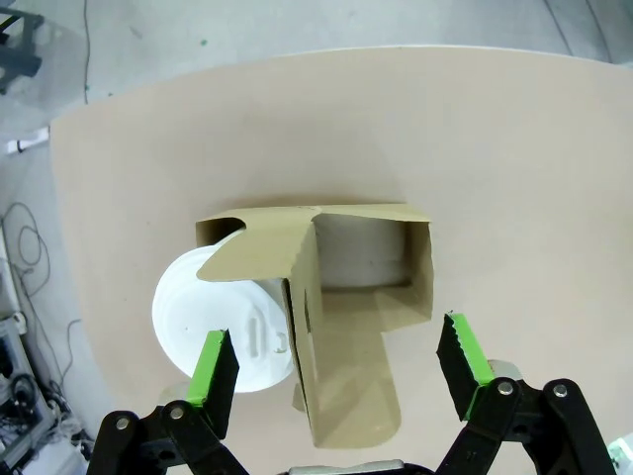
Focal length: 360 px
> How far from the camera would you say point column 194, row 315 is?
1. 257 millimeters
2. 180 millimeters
2
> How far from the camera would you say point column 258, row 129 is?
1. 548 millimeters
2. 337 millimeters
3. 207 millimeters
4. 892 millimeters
2
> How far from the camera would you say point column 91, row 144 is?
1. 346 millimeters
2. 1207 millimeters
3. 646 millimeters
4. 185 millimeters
1
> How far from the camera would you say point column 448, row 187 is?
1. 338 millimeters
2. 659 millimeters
1
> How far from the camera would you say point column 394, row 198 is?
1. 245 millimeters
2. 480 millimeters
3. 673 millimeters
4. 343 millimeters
4
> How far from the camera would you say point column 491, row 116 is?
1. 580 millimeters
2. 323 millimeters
2
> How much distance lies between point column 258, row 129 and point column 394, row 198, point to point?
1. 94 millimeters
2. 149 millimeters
2
